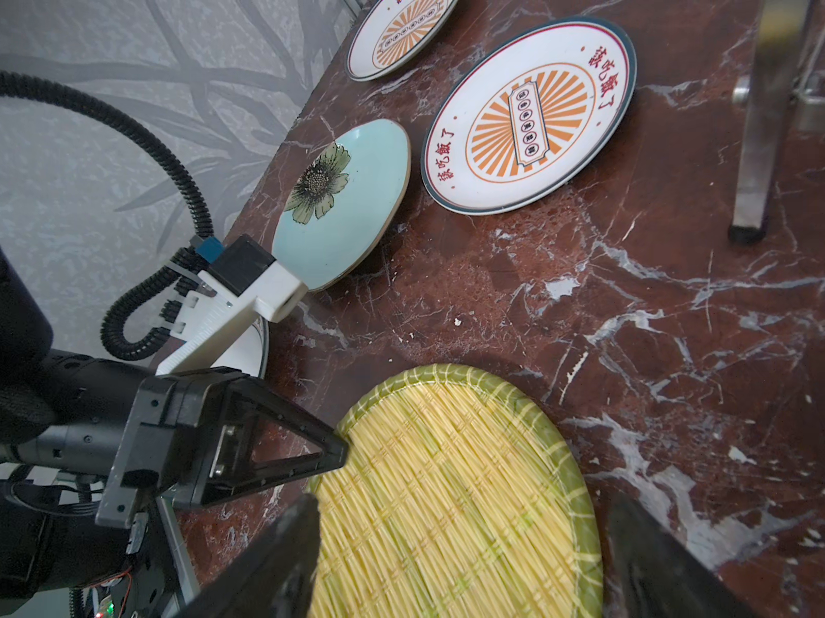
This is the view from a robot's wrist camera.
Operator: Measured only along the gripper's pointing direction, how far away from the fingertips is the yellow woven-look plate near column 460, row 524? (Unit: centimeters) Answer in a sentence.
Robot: To be level with the yellow woven-look plate near column 460, row 524, the gripper must still advance 6.0 cm.
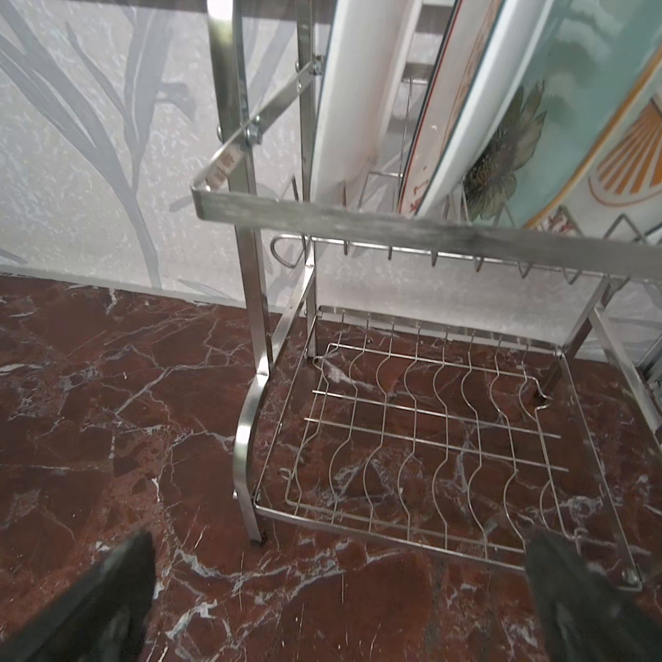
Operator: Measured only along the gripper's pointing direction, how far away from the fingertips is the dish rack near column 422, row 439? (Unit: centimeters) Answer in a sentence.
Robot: To be level with the dish rack near column 422, row 439, the gripper must still advance 28.8 cm.
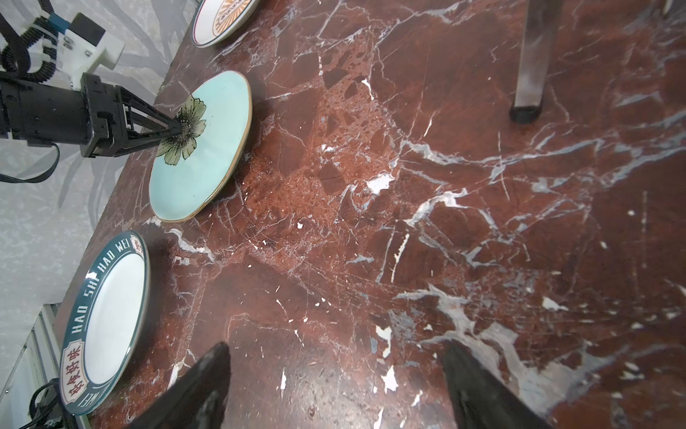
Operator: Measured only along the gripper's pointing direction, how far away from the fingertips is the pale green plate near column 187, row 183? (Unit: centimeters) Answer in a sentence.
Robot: To be level with the pale green plate near column 187, row 183, the gripper must still advance 24.1 cm.
